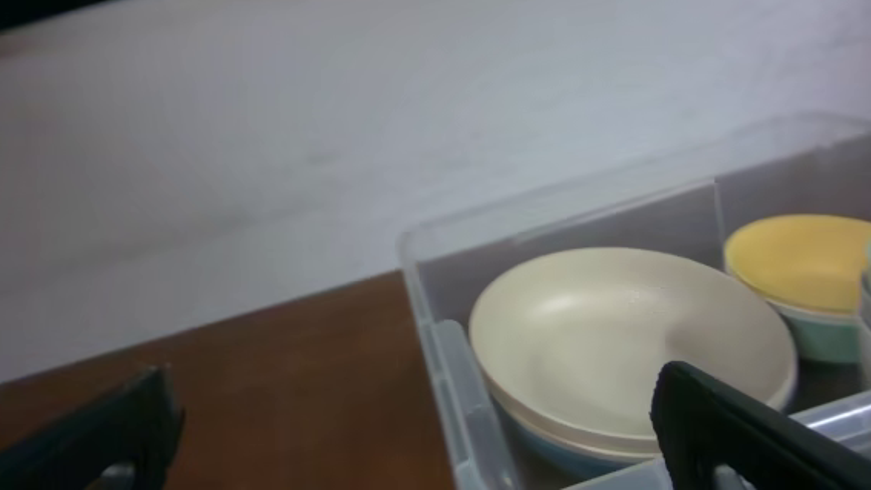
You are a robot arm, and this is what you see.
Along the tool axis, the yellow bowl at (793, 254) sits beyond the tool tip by 28.3 centimetres.
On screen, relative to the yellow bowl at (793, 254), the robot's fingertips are lower.
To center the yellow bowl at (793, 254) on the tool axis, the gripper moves 30.8 centimetres right and 13.7 centimetres down.
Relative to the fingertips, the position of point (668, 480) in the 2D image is lower.
